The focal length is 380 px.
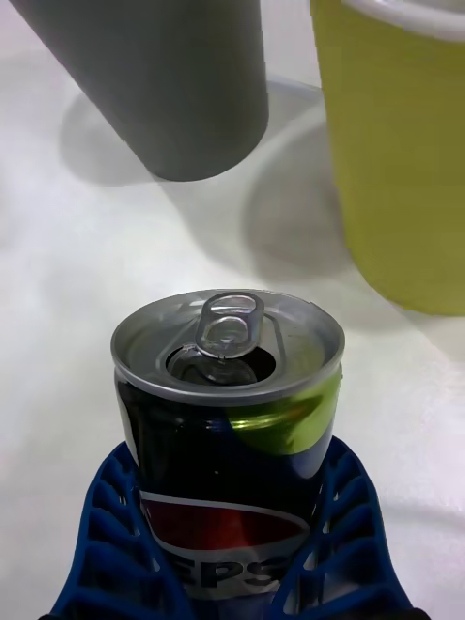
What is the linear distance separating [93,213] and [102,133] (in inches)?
4.80

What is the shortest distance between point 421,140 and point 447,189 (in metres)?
0.03

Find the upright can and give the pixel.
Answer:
(228, 418)

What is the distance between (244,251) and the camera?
1.147 ft

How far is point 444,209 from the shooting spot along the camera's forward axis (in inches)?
6.82

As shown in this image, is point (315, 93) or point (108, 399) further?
point (315, 93)

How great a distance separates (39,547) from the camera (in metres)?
0.29

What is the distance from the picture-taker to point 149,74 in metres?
0.28

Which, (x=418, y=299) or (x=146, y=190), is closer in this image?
(x=418, y=299)

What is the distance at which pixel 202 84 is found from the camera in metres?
0.30

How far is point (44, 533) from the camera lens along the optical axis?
0.29 metres

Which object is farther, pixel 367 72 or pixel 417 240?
pixel 417 240

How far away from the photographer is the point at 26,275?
40.7 cm

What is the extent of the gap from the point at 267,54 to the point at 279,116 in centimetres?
10.3

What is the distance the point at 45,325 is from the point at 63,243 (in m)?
0.10

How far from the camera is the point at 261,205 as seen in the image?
0.36m

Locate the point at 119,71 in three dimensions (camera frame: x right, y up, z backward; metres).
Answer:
(-0.079, 0.176, -0.274)

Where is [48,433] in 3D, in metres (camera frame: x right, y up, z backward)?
(-0.155, -0.104, -0.327)
